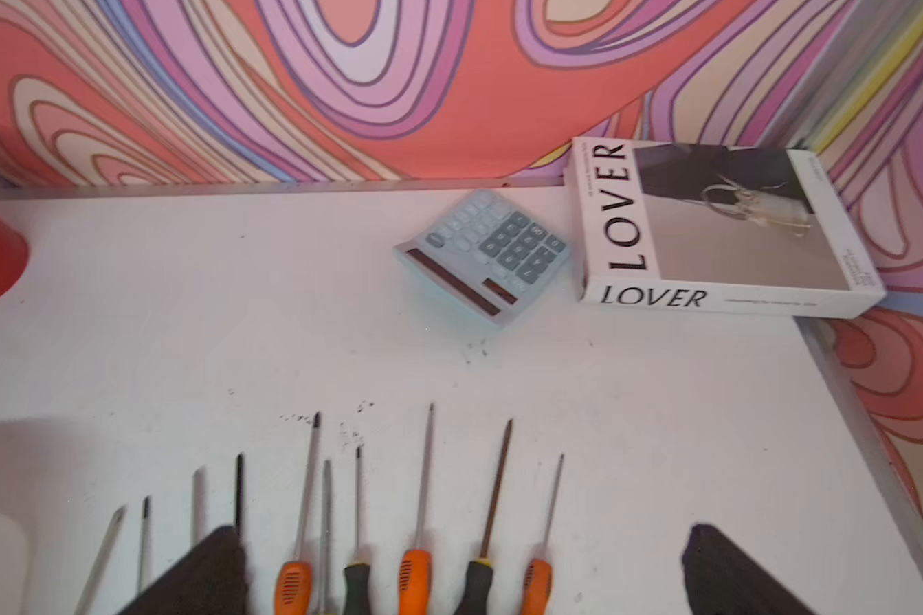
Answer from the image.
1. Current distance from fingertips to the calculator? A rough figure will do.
Around 35 cm.
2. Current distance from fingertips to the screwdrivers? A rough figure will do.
Around 25 cm.
